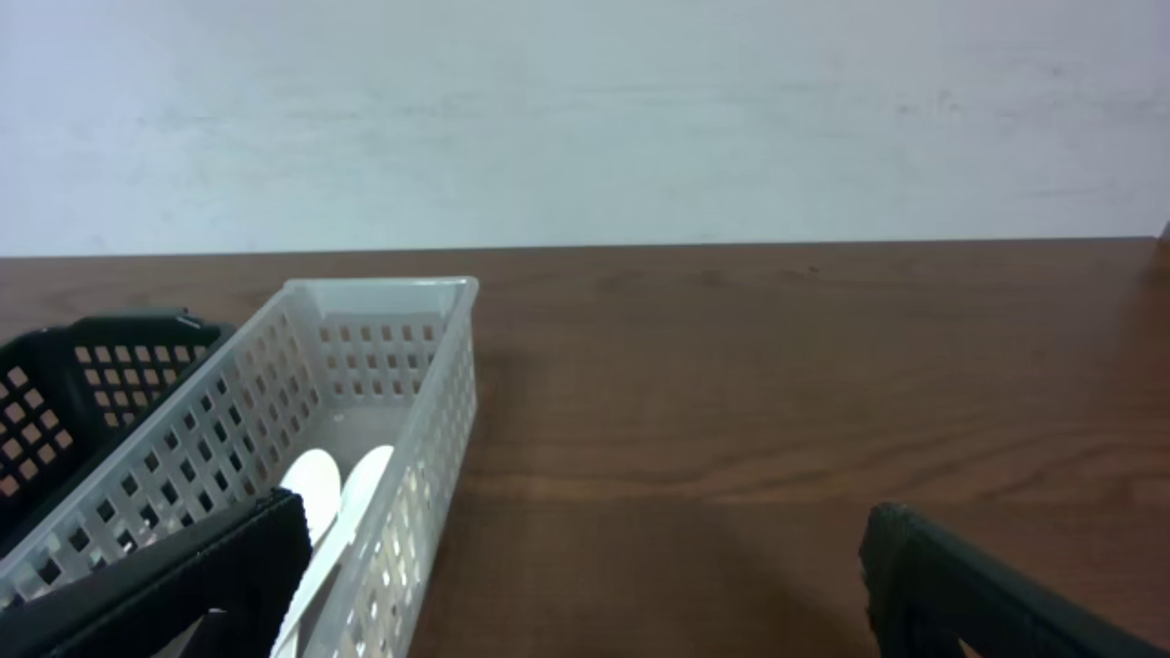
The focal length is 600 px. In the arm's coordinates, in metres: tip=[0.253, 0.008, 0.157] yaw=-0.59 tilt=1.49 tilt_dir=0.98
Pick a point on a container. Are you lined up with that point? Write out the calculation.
Container: pixel (342, 373)
Going straight down, the gripper lands: below the image
Gap right in the image ≈ -0.166 m
Gap up in the image ≈ 0.253 m
Image right, in the arm's axes = (cos(yaw), sin(yaw)) = (cos(-0.59), sin(-0.59)) = (0.831, -0.556)
Image up, in the arm's axes = (-sin(yaw), cos(yaw)) = (0.556, 0.831)
Move = gap right × image right + gap up × image up = -0.166 × (0.831, -0.556) + 0.253 × (0.556, 0.831) = (0.003, 0.303) m
Goal = tip + move = (0.253, 0.008) + (0.003, 0.303) = (0.256, 0.311) m
Distance to move = √(0.003² + 0.303²) = 0.303 m
Lined up (within 0.02 m)? 0.303 ≥ 0.02, so no
